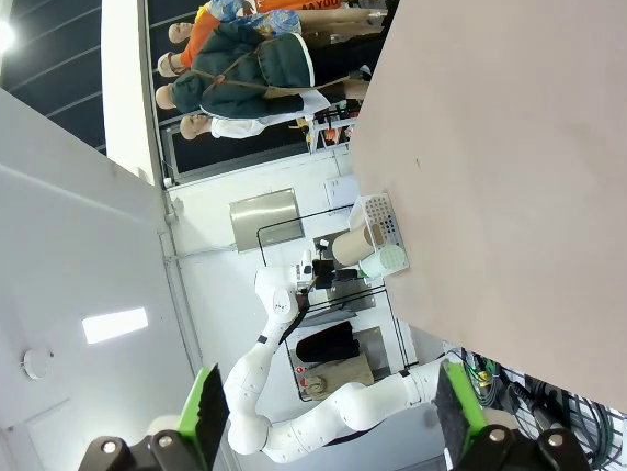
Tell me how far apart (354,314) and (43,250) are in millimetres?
3223

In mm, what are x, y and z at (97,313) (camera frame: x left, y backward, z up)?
(1483, -2413, -511)

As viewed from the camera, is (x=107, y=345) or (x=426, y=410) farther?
(x=426, y=410)

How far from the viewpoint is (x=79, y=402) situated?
1889 mm

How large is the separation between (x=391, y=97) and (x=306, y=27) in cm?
175.5

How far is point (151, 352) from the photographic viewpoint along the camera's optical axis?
124.00 inches

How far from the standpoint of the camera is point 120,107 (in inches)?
161.57

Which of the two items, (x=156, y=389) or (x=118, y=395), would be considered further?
(x=156, y=389)

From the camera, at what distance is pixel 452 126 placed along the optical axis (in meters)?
0.53

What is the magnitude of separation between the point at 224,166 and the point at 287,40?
258.8cm

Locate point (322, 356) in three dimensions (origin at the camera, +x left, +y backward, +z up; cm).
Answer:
(-9.5, -411.5, -128.3)

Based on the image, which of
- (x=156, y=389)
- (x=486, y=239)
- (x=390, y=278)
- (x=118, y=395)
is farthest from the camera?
(x=156, y=389)

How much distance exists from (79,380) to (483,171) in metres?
2.38

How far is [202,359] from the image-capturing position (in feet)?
13.84

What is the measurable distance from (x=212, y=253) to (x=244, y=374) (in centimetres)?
339.3

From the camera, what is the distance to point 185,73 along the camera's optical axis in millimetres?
2190

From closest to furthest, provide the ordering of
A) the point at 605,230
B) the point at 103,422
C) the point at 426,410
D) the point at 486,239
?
the point at 605,230, the point at 486,239, the point at 103,422, the point at 426,410

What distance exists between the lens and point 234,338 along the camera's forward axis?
4260 millimetres

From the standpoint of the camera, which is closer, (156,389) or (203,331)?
(156,389)

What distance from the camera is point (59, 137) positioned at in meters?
2.28

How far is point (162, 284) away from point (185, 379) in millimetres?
995

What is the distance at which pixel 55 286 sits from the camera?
6.561 feet

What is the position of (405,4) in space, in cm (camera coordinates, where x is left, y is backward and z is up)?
(-14.1, -55.0, 36.8)
